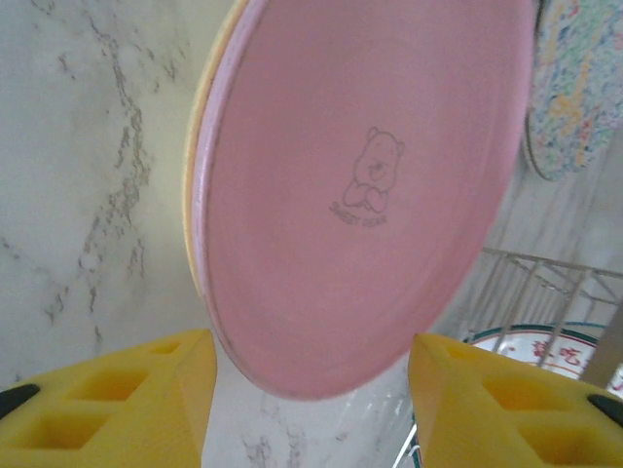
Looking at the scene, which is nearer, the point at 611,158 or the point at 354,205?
the point at 354,205

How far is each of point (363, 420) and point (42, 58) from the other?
11.46 inches

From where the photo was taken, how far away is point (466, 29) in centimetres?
16.7

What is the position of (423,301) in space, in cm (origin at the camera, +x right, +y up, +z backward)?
(6.6, -4.0, -22.2)

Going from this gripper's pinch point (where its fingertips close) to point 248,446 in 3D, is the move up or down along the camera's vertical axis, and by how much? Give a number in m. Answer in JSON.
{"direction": "down", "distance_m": 0.089}

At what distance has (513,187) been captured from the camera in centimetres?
30.8

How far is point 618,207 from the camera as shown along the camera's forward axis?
0.453 meters

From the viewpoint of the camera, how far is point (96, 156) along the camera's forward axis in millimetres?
112

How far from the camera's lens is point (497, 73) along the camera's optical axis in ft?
0.611

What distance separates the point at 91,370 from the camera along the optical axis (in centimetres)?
7.0

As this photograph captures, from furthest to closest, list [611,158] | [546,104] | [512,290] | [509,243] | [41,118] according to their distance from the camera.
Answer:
[611,158]
[512,290]
[509,243]
[546,104]
[41,118]

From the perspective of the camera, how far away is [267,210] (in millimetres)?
139

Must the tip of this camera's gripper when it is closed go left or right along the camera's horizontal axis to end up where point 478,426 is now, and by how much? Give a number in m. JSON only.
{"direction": "right", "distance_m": 0.025}

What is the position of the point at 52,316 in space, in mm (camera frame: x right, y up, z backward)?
(-82, -27, -120)

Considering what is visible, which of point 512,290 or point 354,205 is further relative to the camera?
point 512,290

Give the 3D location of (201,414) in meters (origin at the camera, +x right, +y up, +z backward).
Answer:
(-0.025, -0.041, -0.085)

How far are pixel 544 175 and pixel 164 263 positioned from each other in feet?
0.952

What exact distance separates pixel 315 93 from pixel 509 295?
0.357 m

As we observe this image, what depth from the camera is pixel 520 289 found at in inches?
16.42

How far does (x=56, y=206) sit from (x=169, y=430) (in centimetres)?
7.8

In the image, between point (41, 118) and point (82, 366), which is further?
point (41, 118)

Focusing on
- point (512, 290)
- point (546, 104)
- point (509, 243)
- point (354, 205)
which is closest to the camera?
point (354, 205)

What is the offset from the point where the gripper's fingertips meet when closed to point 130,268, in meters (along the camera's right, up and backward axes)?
(-0.063, 0.017, -0.036)

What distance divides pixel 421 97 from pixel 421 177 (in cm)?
4.1

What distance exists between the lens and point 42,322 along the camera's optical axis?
119 millimetres

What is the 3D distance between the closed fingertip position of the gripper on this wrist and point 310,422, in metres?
0.173

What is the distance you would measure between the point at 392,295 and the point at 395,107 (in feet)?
0.328
